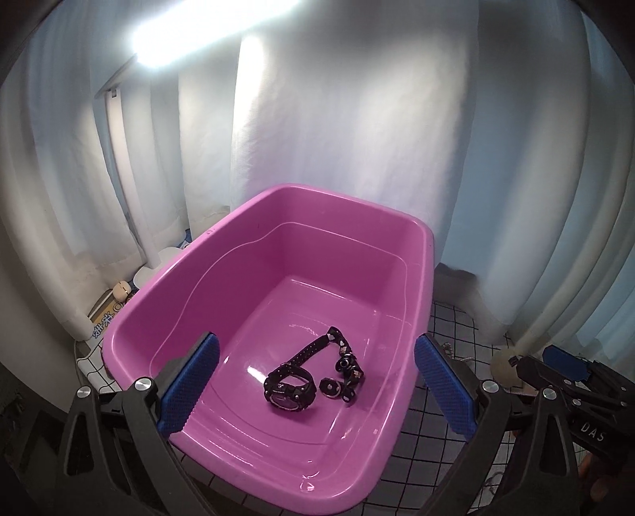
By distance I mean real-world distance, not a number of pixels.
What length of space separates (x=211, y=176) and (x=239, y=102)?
22.5 centimetres

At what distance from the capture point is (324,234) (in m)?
0.393

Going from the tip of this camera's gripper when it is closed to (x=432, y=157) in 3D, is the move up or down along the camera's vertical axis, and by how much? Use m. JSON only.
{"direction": "up", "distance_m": 0.164}

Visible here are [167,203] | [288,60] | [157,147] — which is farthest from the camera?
[167,203]

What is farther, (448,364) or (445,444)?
(445,444)

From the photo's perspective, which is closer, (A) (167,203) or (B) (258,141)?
(B) (258,141)

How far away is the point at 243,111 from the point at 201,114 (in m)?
0.154

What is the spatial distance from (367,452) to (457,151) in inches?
12.06

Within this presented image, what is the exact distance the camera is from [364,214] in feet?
1.135

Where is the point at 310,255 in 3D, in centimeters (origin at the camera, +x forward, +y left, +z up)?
(42.4, 1.2, 1.6)

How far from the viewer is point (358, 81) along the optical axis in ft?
0.898

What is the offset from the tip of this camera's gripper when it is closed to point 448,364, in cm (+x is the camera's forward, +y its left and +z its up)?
(-5.2, -5.1, -0.4)

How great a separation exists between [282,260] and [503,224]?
0.390 m

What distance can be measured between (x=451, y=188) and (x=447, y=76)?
14.3 centimetres

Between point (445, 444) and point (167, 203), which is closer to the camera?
point (445, 444)

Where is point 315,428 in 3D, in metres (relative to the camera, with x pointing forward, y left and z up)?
(0.272, 0.003, -0.218)

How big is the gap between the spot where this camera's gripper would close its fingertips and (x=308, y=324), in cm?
27.3

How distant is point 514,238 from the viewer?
0.280 m

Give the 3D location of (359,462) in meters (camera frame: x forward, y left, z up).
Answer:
(0.118, -0.028, -0.128)

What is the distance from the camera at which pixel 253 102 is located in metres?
0.249

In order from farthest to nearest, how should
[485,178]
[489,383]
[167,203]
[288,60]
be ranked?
[167,203] → [485,178] → [288,60] → [489,383]

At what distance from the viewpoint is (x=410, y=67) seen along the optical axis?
20.3cm

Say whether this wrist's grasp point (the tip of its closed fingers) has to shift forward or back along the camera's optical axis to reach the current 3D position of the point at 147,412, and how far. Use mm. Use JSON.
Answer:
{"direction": "back", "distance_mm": 81}

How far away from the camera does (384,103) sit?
0.264 meters

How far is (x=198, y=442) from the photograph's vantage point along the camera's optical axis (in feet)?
0.359

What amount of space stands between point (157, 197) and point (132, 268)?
0.534 ft

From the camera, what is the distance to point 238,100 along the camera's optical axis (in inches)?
9.86
